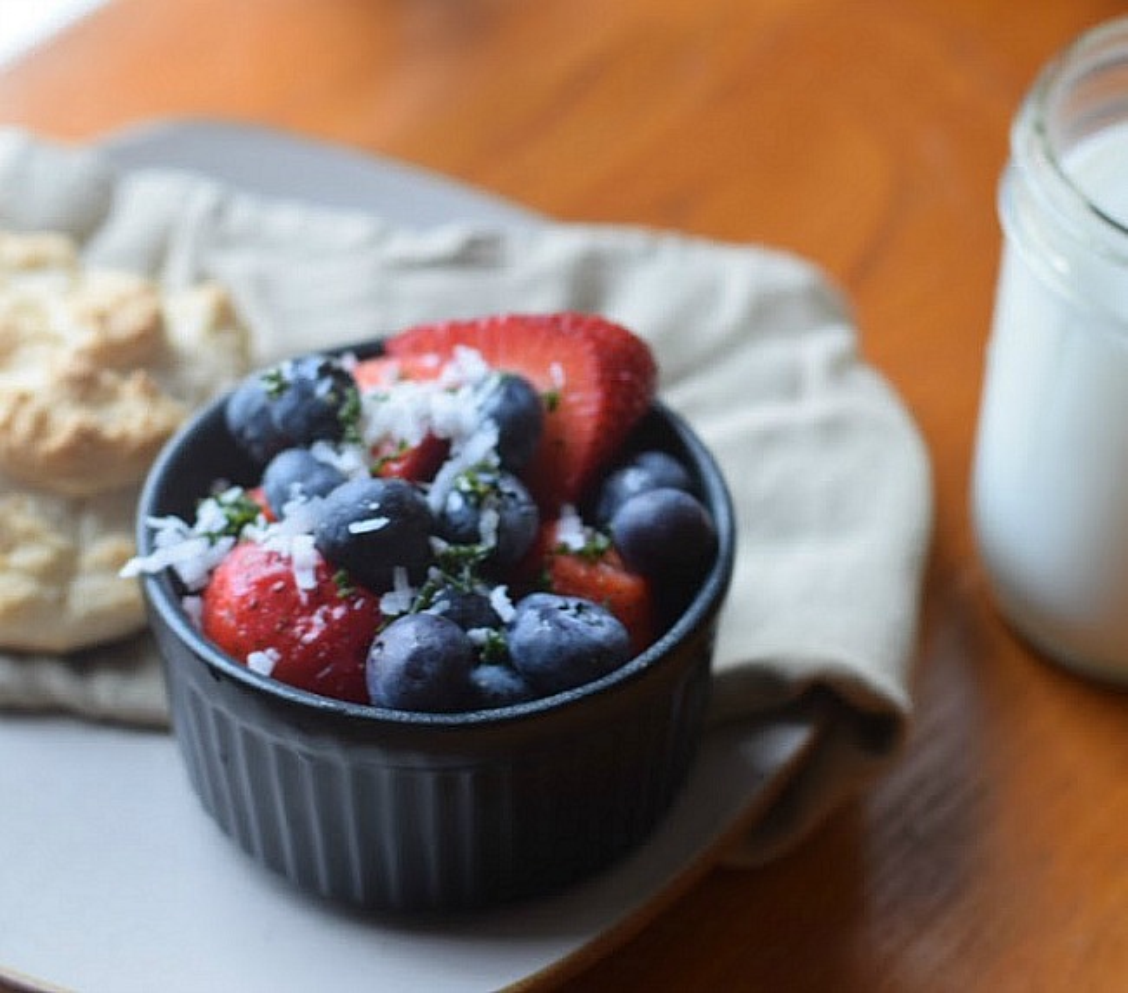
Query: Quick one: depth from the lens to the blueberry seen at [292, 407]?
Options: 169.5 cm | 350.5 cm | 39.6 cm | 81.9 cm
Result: 39.6 cm
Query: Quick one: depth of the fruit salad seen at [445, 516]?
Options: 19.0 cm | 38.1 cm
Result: 38.1 cm
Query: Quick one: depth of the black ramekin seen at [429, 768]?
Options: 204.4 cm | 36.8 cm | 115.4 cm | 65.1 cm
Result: 36.8 cm
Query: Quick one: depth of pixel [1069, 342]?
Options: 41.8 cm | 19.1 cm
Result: 41.8 cm
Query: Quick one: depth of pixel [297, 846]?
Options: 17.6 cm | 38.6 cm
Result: 38.6 cm
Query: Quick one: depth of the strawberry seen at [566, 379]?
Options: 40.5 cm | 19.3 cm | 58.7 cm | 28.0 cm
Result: 40.5 cm
